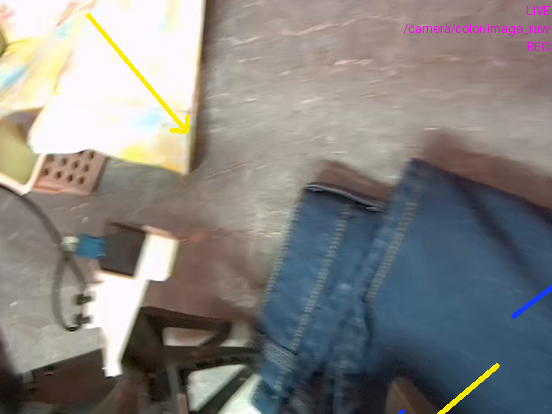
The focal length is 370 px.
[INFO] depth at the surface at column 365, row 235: 0.285 metres
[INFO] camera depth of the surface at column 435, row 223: 0.250 metres
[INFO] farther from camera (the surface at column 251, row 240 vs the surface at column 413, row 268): The surface at column 251, row 240
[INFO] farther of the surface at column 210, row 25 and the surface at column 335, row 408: The surface at column 210, row 25
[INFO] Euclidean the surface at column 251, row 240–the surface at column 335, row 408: 0.149 metres
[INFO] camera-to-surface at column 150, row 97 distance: 0.359 metres
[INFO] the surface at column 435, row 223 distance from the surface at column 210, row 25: 0.308 metres
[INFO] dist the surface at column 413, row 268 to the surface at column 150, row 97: 0.278 metres
